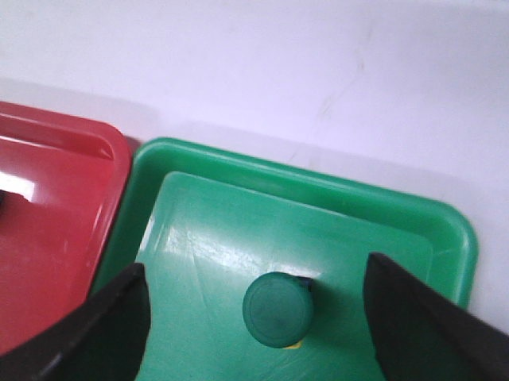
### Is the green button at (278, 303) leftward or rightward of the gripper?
right

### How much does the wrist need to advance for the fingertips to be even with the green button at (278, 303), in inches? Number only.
2.8

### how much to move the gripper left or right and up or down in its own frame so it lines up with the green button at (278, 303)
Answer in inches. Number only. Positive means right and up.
[0.4, -2.4]

